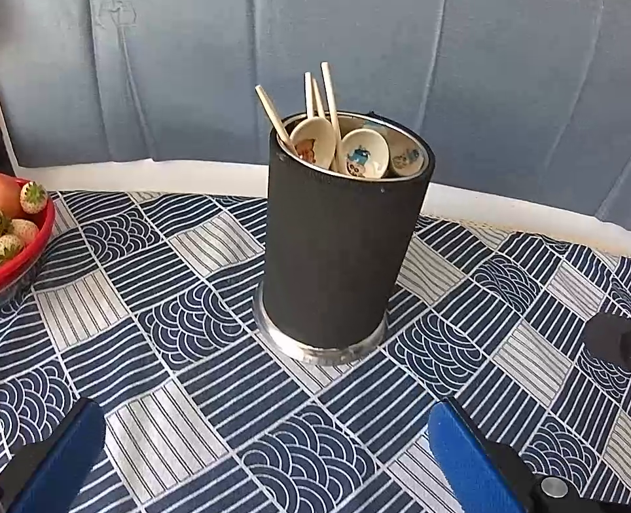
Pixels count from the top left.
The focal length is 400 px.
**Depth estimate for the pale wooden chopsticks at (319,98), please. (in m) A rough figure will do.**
Approximately 0.27 m.

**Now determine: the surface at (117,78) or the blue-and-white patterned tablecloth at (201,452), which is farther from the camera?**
The surface at (117,78).

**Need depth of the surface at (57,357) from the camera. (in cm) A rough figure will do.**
Approximately 28 cm.

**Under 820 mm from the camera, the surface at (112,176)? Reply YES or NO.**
YES.

